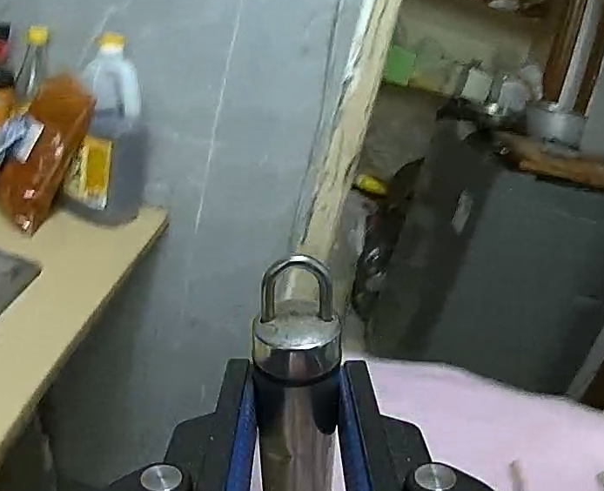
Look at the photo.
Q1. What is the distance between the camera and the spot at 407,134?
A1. 2037 mm

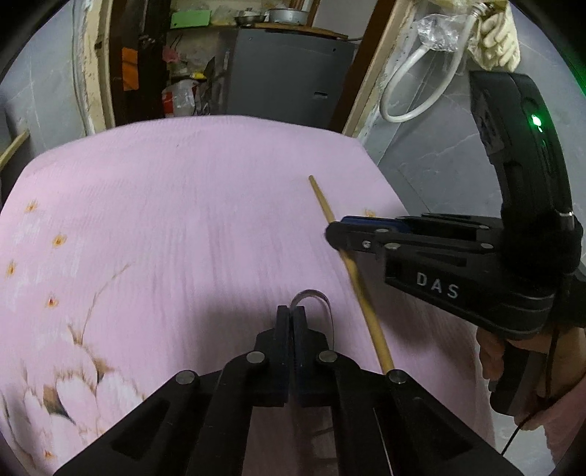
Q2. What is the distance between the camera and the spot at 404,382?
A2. 62 mm

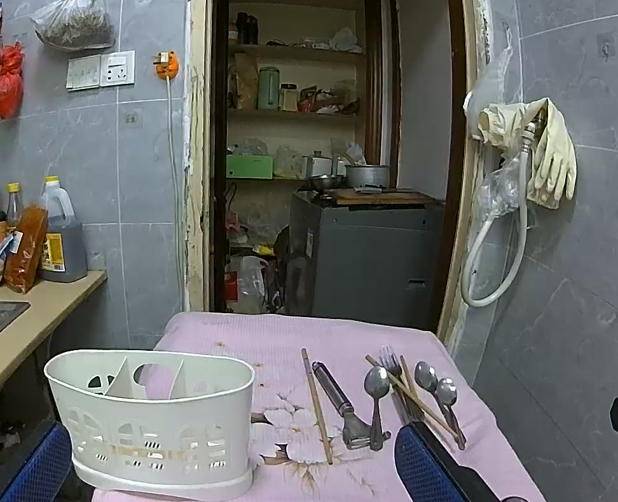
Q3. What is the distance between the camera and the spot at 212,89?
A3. 916 mm

